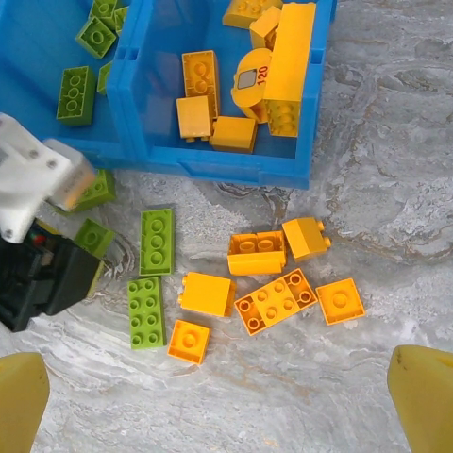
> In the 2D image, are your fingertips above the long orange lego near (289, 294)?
no
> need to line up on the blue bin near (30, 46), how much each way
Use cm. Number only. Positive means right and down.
[-18.5, -8.0]
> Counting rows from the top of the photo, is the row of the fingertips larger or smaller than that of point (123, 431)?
smaller
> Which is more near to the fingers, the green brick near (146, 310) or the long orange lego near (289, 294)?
long orange lego
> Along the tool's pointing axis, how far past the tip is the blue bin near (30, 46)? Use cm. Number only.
34.4
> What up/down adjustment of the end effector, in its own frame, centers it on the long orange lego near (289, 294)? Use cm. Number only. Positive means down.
11.0
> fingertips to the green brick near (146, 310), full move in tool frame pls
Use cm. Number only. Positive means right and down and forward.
[-6.2, 14.5, 20.7]
